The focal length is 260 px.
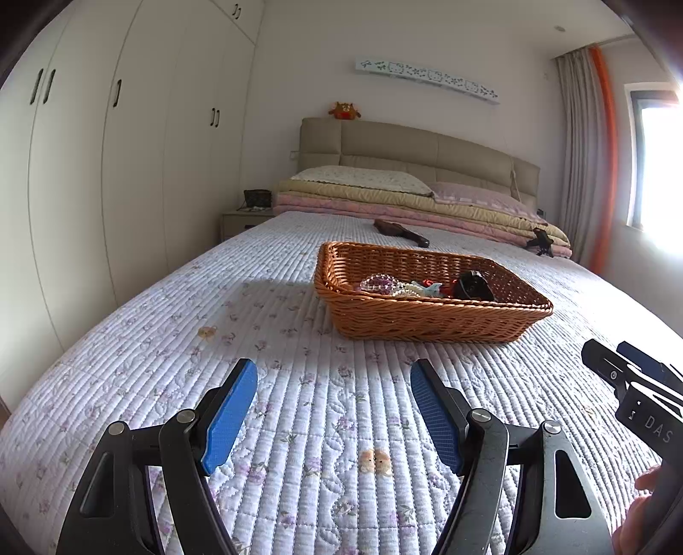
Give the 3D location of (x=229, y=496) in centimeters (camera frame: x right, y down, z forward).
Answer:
(-6.1, 11.6, 10.7)

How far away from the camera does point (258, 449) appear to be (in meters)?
0.144

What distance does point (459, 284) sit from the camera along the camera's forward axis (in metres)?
0.314

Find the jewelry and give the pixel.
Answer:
[401,287]

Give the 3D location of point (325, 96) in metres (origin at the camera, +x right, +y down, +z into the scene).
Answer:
(-0.076, -1.479, 1.586)

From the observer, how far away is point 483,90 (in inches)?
53.59

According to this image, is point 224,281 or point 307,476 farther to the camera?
point 224,281

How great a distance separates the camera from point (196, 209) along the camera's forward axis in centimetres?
139.7

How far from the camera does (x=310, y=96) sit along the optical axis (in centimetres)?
159.4

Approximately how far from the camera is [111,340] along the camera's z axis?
0.688ft

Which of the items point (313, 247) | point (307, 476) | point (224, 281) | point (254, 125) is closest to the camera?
point (307, 476)

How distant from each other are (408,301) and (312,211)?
41.37 inches

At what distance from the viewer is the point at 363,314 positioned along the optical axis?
0.783 ft

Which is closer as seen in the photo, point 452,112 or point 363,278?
point 363,278

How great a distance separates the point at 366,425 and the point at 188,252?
156.1 cm

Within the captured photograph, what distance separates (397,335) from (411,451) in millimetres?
136

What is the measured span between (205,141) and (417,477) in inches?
70.80

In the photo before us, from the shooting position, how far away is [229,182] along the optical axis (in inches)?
67.94
